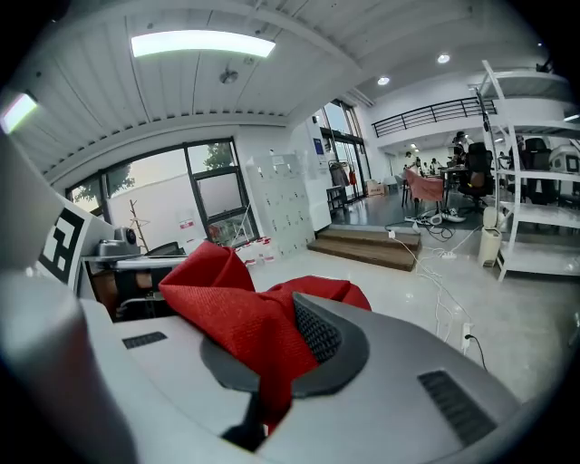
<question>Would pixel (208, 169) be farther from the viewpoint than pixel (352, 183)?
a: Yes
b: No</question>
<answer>b</answer>
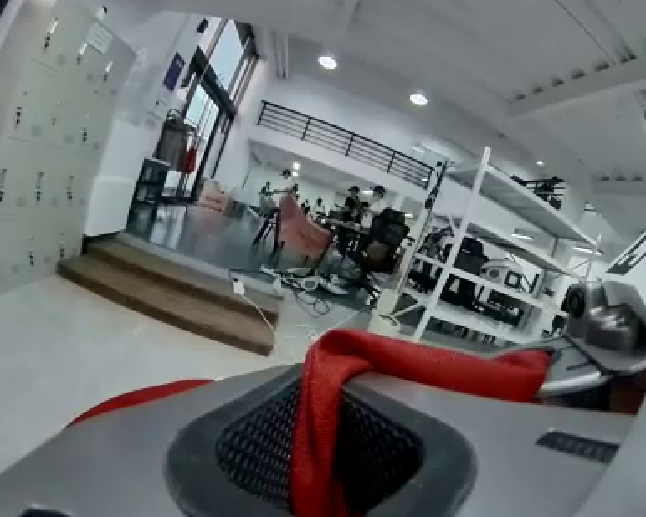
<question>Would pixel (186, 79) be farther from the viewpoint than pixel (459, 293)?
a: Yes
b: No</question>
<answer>a</answer>
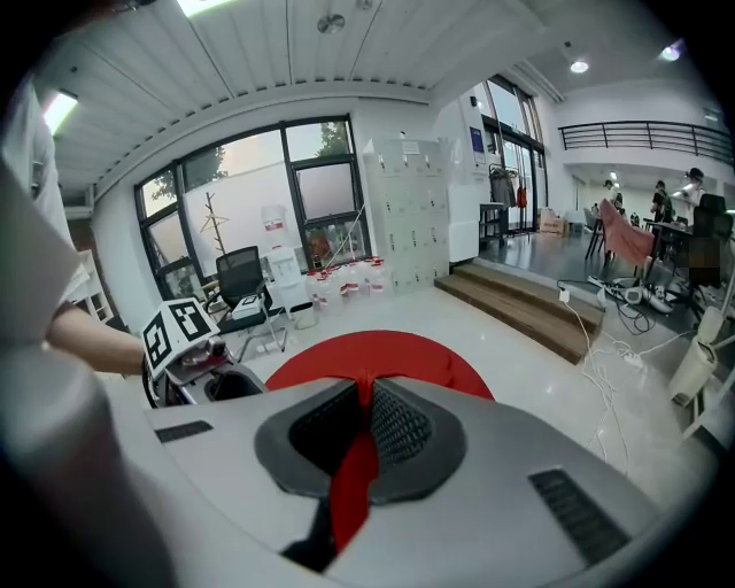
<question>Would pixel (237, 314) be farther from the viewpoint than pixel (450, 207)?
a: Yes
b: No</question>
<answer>b</answer>
